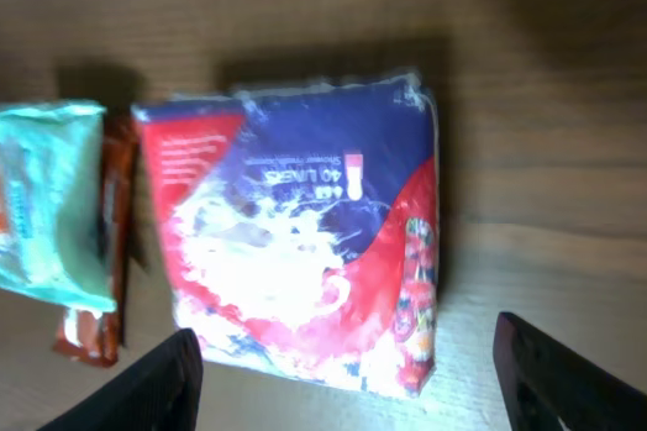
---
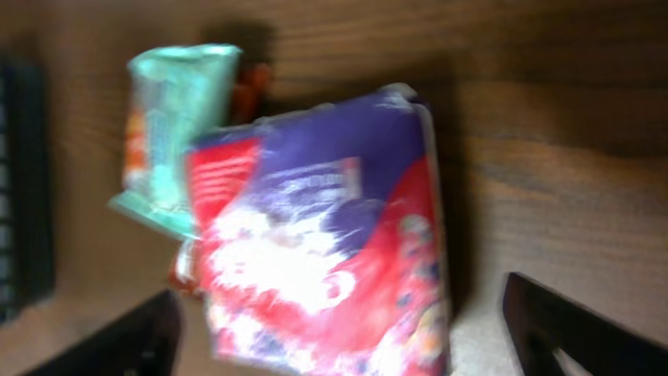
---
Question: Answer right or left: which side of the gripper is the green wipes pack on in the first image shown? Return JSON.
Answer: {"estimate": "left"}

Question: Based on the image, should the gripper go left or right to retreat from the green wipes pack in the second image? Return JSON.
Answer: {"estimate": "right"}

